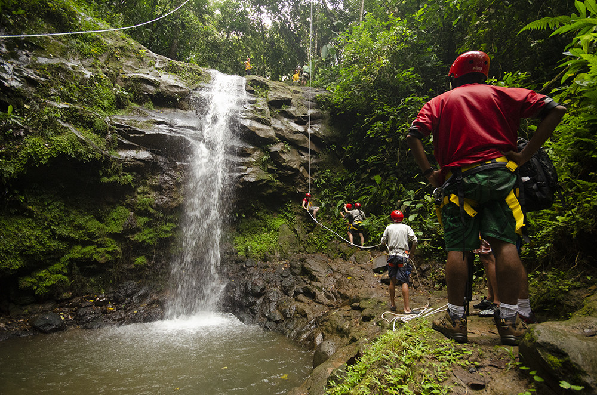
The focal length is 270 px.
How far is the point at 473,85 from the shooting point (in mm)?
2256

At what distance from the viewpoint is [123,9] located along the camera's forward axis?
37.8 feet

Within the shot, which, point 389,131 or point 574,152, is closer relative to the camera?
point 574,152

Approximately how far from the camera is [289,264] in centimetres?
831

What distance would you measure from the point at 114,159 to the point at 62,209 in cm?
173

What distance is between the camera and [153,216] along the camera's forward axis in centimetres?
806

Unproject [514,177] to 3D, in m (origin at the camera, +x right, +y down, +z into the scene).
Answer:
(1.64, -0.15, 2.02)

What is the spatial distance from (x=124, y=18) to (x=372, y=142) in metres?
11.8

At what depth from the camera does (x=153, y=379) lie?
12.9 ft

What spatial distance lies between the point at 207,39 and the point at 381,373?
70.3 ft

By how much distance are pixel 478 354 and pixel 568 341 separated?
2.22ft

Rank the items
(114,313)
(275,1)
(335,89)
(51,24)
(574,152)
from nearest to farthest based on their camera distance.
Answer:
(574,152) < (114,313) < (51,24) < (335,89) < (275,1)

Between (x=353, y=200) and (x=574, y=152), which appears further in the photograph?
(x=353, y=200)

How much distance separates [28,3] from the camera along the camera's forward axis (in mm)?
7219

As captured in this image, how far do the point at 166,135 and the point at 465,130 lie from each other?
8322 mm

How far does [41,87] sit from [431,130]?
29.5 ft

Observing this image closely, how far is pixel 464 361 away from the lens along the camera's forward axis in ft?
6.39

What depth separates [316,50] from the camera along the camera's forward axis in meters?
16.5

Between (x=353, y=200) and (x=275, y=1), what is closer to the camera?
(x=353, y=200)

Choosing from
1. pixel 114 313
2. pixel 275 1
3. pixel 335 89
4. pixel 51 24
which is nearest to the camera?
pixel 114 313

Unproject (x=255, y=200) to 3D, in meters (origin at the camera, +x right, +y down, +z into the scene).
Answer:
(-1.59, 0.10, 9.80)

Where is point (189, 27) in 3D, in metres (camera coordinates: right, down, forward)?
(-5.76, -9.00, 14.08)

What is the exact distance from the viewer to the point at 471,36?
647 centimetres
